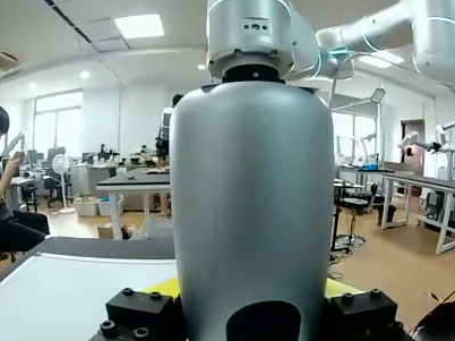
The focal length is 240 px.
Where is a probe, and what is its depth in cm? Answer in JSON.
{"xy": [252, 265], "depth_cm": 6.8}
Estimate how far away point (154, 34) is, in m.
2.567
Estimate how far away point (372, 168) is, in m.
3.761
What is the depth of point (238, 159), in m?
0.065
